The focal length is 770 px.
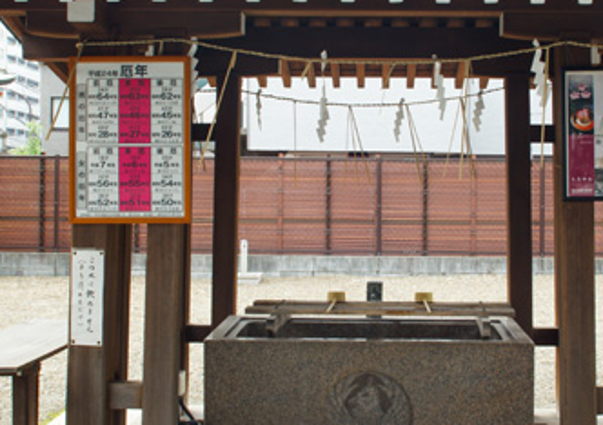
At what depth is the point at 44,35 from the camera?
4.02 metres

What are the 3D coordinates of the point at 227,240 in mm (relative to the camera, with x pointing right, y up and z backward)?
(-501, -187, -5424)

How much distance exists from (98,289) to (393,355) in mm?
1518

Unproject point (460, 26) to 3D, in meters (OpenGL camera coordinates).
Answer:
(1.05, 1.23, -4.90)

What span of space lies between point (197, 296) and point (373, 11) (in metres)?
9.50

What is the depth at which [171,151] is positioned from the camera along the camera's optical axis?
389 cm

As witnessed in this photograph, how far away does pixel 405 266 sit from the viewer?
47.8 ft

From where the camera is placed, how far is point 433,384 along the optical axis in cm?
387

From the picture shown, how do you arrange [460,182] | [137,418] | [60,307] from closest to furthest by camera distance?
[137,418]
[60,307]
[460,182]

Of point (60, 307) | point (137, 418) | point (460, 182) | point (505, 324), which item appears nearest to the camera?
point (505, 324)

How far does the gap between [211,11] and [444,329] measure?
2395mm

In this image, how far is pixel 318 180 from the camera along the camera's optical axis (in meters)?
14.9

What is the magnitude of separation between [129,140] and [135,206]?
0.33 meters

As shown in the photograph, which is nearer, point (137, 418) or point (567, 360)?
point (567, 360)

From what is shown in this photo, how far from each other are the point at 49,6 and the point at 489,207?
1181 cm

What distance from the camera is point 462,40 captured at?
4.75 metres

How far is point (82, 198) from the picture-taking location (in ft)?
13.1

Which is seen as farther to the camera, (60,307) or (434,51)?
(60,307)

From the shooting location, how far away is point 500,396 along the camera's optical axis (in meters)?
3.86

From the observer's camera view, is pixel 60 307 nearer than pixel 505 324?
No

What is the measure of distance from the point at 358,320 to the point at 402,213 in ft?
33.0

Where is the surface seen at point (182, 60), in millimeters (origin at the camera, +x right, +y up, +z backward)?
(-592, 761, -3845)

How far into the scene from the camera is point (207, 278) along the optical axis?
14352 mm
